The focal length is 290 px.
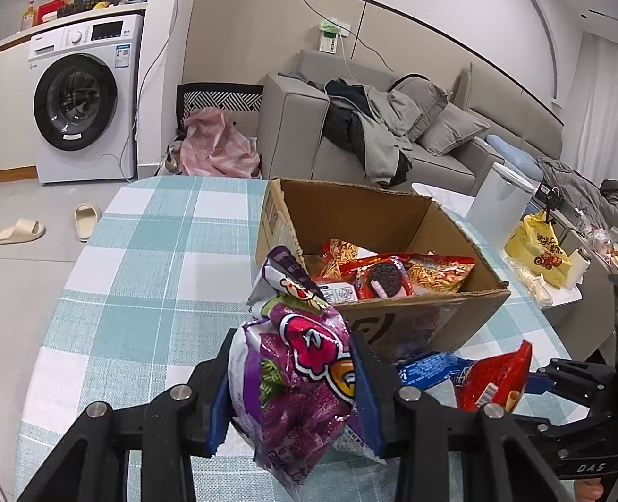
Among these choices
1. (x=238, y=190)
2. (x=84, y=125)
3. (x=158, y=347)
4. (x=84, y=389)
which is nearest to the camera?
(x=84, y=389)

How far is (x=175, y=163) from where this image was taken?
169.6 cm

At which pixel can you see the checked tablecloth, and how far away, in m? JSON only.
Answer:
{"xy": [153, 297], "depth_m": 0.320}

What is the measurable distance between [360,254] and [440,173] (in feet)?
5.470

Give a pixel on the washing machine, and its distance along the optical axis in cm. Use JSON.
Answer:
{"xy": [82, 103], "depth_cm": 120.2}

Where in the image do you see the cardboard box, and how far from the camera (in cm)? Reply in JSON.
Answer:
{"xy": [398, 325], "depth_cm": 24.7}

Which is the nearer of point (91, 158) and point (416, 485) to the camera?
point (416, 485)

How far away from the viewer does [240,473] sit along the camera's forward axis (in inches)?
7.60

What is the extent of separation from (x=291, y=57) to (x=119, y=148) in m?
1.388

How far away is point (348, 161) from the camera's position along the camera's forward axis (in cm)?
160.9

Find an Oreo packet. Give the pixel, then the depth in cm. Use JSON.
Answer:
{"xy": [382, 280], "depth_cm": 30.2}

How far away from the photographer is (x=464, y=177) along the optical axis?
5.858 ft

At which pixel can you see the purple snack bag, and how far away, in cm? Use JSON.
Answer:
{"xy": [299, 382], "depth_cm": 9.3}

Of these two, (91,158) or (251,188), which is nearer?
(251,188)

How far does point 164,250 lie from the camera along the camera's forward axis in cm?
38.8

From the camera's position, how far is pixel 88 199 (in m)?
1.353

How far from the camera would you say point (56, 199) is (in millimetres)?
1269

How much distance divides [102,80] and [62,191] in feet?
2.521

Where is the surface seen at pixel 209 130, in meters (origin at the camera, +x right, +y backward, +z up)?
(-0.719, -1.924, 0.894)

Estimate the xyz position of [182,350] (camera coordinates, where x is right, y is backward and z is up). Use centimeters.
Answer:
(-13.4, -27.7, -10.6)

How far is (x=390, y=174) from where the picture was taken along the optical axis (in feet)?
5.088

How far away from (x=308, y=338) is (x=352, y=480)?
0.703 ft
